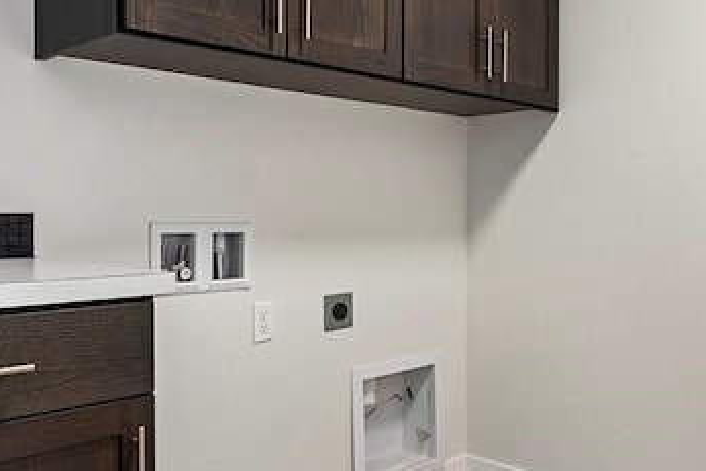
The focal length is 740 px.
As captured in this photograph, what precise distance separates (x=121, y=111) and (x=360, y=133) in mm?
780

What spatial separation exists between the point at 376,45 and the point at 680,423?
4.78ft

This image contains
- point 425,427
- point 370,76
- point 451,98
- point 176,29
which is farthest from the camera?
point 425,427

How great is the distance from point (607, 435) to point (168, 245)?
1.51 meters

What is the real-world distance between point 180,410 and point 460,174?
132 centimetres

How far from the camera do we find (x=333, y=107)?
2.33 metres

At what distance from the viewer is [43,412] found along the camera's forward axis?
48.5 inches

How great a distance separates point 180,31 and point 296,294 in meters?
0.95

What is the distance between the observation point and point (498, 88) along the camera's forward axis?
7.38 ft

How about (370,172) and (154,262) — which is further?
(370,172)

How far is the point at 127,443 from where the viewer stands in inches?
52.4

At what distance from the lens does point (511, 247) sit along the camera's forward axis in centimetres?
266

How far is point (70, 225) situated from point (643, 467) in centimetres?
182

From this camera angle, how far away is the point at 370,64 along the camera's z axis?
6.29ft

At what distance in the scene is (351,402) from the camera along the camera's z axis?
2447mm

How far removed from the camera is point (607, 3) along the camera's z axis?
2.32 m

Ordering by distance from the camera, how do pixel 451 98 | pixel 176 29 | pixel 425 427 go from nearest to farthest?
pixel 176 29 → pixel 451 98 → pixel 425 427

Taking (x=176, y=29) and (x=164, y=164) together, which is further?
(x=164, y=164)

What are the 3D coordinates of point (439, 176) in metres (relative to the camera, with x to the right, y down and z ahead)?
(0.32, -0.22, 2.70)

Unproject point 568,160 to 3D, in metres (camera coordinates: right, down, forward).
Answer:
(0.74, -0.26, 2.45)

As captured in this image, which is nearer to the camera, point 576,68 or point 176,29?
point 176,29

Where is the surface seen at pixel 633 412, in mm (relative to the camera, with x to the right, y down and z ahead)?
(905, 573, 2315)

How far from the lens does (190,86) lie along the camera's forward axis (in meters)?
2.01
